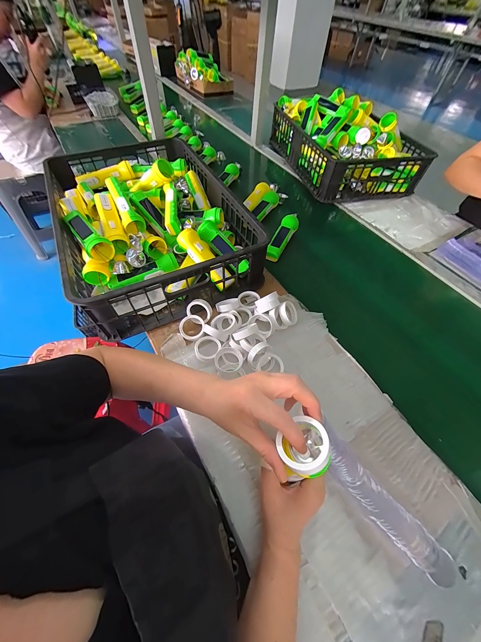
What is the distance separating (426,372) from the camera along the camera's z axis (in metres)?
0.712

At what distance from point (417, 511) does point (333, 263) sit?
63.5cm

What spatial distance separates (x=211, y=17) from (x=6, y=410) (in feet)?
6.006

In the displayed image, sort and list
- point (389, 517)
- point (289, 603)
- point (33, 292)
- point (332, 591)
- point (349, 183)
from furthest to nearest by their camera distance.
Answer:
point (33, 292) > point (349, 183) > point (389, 517) > point (332, 591) > point (289, 603)

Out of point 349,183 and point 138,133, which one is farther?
point 138,133

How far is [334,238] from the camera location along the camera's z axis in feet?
2.832

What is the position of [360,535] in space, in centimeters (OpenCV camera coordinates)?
(17.1, 30.5, 34.6)

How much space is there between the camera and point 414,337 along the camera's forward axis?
2.414 ft

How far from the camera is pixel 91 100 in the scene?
0.786 m

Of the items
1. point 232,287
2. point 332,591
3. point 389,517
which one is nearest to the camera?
point 332,591

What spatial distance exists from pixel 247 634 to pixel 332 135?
1.043m

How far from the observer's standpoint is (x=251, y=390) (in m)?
0.264

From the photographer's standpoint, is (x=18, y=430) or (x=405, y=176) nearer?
(x=18, y=430)

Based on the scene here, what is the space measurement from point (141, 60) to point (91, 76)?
0.228 meters

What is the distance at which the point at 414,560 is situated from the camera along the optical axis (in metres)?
0.330

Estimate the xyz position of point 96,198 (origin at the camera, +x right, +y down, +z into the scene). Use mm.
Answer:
(-314, -265, 530)

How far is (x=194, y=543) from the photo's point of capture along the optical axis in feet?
0.747

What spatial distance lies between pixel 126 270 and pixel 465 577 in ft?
2.389

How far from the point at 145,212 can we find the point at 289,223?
378mm

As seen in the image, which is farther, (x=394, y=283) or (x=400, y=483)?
(x=394, y=283)

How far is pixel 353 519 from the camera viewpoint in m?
0.355

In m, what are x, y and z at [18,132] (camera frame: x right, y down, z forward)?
(-0.714, -0.607, 0.786)

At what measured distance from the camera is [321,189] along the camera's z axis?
29.64 inches
